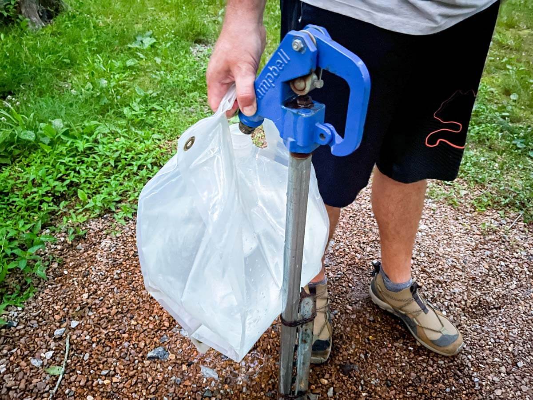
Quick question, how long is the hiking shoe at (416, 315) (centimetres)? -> Around 27.6 centimetres
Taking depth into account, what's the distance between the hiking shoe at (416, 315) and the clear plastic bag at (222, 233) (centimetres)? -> Around 66.0 centimetres
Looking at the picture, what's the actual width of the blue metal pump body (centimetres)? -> Around 19.8 centimetres
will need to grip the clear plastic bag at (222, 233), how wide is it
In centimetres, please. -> Around 34.2 centimetres
